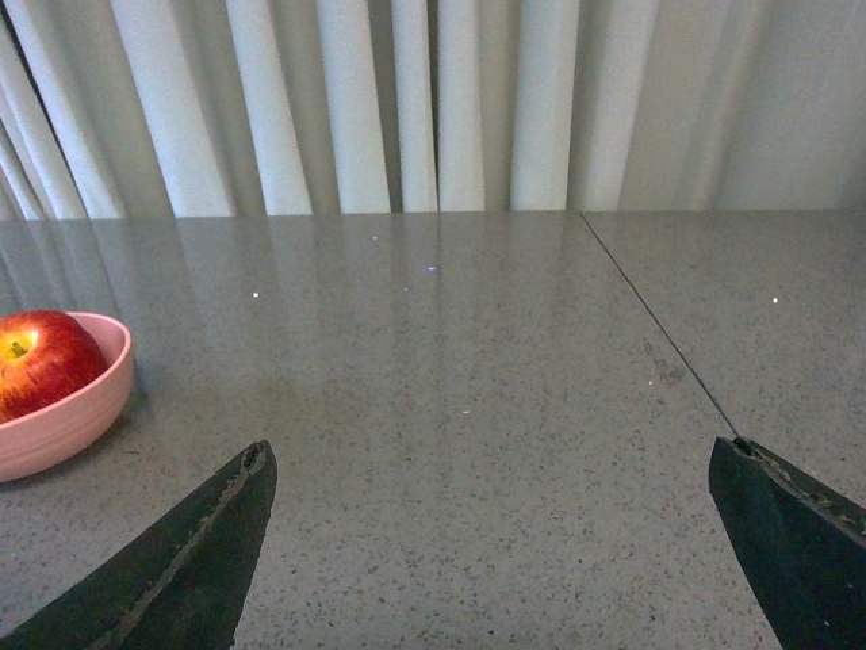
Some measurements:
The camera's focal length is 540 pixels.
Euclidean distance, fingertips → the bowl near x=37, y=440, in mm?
284 millimetres.
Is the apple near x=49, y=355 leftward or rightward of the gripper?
Left.
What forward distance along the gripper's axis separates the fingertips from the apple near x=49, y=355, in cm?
19.0 centimetres.
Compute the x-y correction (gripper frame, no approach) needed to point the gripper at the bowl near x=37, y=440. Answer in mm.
Left 217 millimetres, then down 120 millimetres.
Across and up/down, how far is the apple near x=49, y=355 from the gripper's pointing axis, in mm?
Left 236 millimetres, then down 101 millimetres.
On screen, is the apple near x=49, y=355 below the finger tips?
No.
